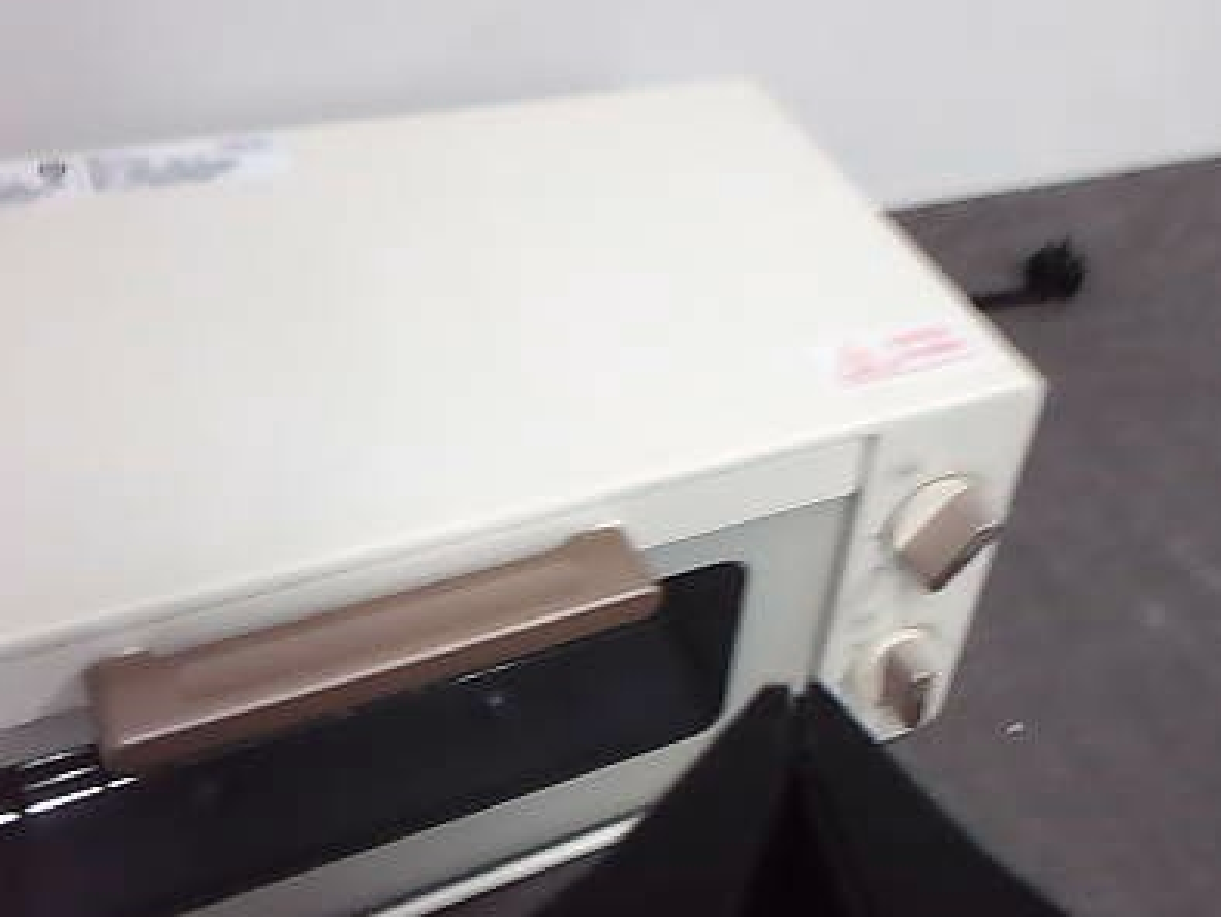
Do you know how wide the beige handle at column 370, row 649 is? 2.5 centimetres or so.
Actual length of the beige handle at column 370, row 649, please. Roughly 13.2 centimetres.
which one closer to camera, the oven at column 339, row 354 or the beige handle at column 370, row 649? The closer one is the beige handle.
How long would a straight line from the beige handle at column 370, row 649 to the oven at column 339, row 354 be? roughly 9.9 centimetres
